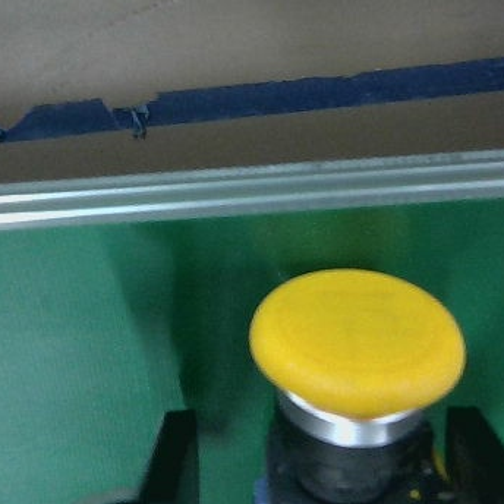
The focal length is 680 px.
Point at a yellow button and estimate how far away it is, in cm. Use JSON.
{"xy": [356, 342], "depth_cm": 12.7}
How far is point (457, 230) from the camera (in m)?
0.144
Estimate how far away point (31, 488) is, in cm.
16.1
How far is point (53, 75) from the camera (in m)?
0.196
